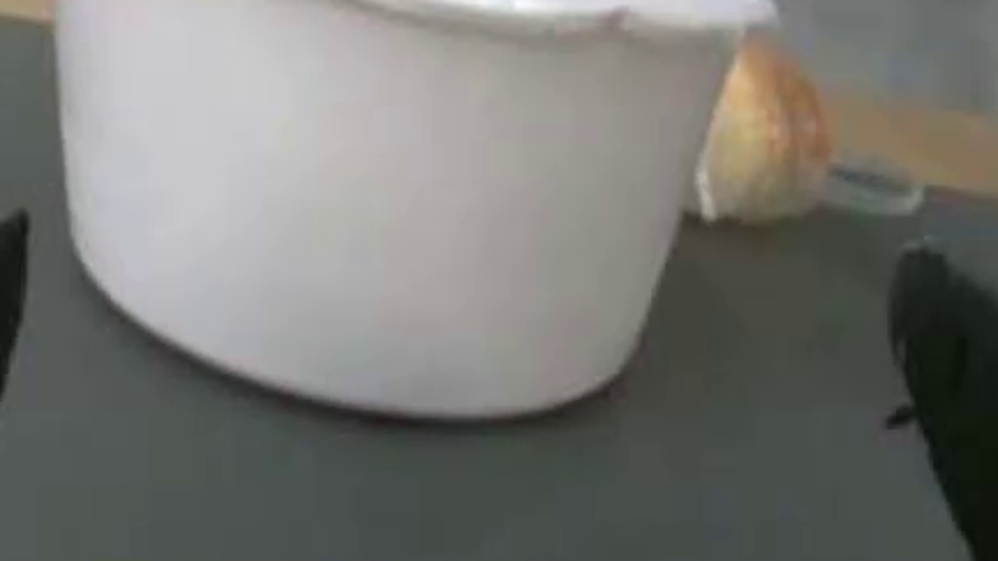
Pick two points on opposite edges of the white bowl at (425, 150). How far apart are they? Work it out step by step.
Actual size ≈ 17.1 cm
Opposite edges: (59, 67), (680, 209)
Size in the image = √((680 − 59)² + (209 − 67)²) = 637 px
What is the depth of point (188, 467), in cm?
26.5
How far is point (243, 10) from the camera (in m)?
0.25
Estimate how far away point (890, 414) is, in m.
0.35
